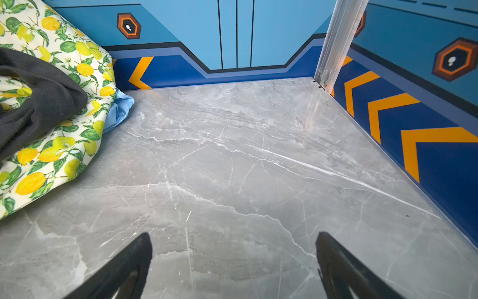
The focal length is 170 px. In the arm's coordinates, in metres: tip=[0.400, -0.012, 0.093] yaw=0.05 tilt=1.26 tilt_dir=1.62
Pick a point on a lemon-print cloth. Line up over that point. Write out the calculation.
Lemon-print cloth: at (35, 31)
Where the gripper would land: (234, 274)
Gap right in the picture ≈ -0.317 m
Gap up in the picture ≈ 0.287 m
Picture right, in the arm's axes = (cos(yaw), sin(yaw)) = (cos(0.05), sin(0.05)) = (0.999, 0.050)
Picture up, in the arm's axes = (-sin(yaw), cos(yaw)) = (-0.050, 0.999)
Move = gap right × picture right + gap up × picture up = -0.317 × (0.999, 0.050) + 0.287 × (-0.050, 0.999) = (-0.331, 0.271) m
New position = tip + move = (0.400, -0.012) + (-0.331, 0.271) = (0.069, 0.259) m
Length of the move = √((-0.331)² + 0.271²) = 0.428 m
Lined up before the move (within 0.02 m)? 0.428 ≥ 0.02, so no
